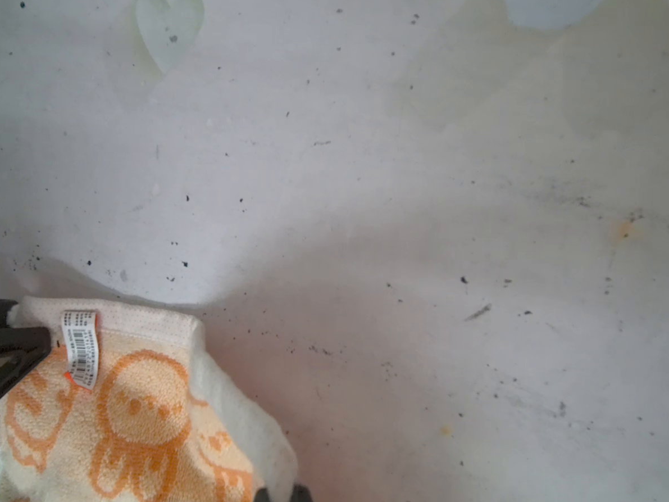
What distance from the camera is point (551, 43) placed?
16.7 centimetres

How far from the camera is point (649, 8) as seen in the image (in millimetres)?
165

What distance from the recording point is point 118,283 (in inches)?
6.85

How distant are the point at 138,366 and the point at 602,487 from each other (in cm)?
20.9

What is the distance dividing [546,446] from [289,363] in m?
0.11

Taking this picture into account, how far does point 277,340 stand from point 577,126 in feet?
0.47

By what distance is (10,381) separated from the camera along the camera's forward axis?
0.501 ft

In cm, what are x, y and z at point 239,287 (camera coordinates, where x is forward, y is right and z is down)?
(17.1, -4.5, 1.7)

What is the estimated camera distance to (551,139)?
0.546ft

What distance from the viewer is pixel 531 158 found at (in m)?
0.17

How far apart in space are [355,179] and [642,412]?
0.473ft

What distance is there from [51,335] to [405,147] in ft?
0.62

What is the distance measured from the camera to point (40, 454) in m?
0.16

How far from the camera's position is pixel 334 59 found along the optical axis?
171mm

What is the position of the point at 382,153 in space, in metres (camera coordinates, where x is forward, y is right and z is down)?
(0.169, 0.019, -0.037)

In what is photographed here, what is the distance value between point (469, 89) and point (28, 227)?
0.21 m

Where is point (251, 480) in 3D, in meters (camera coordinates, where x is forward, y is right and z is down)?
(0.158, -0.037, 0.097)

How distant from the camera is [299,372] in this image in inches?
6.68
